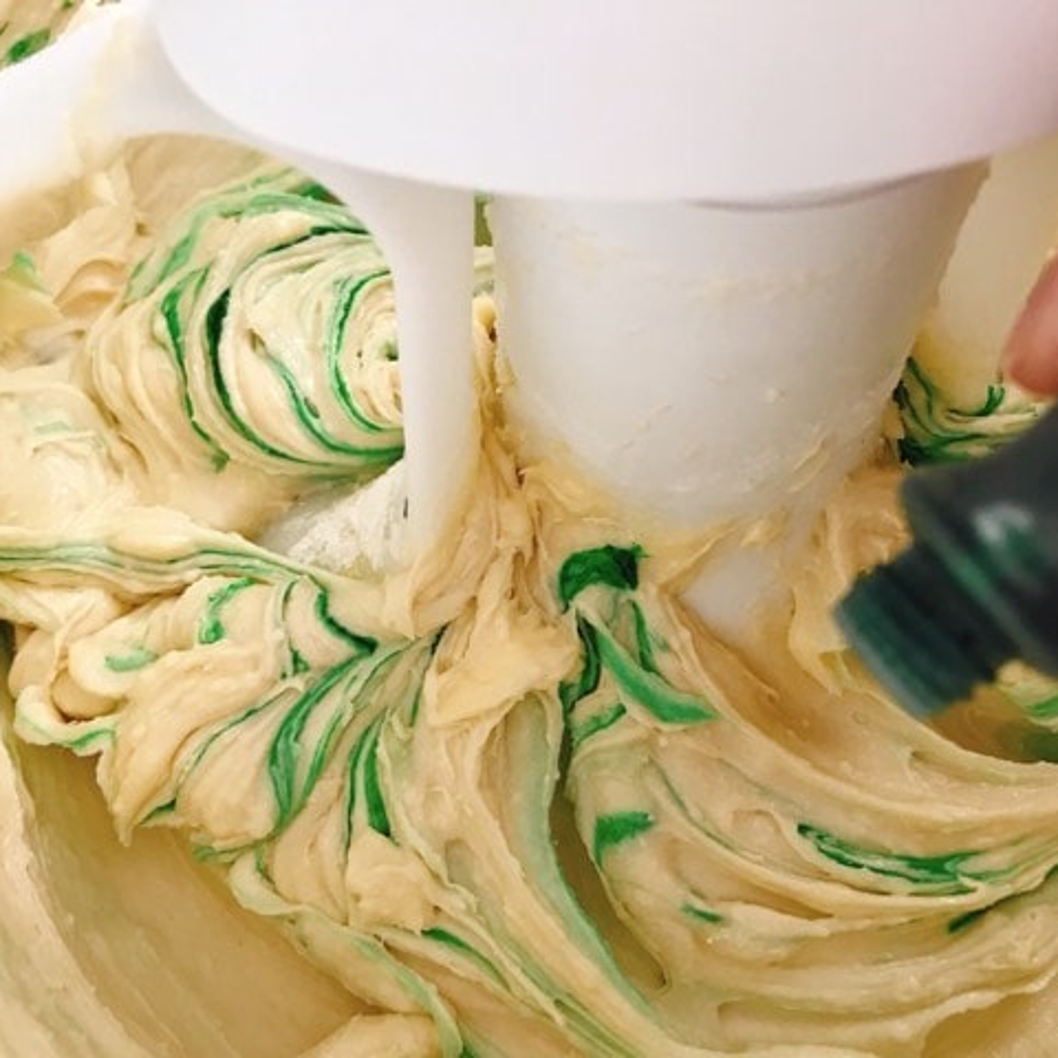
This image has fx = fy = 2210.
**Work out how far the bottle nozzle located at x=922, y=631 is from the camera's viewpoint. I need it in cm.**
20.0

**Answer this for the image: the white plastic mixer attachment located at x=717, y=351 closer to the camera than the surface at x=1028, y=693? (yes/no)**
Yes.

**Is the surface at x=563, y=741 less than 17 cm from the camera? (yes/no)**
No.

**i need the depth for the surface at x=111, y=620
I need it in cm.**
36.4

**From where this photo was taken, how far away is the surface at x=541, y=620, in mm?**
341

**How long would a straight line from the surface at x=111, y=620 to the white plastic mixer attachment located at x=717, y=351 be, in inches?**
5.2

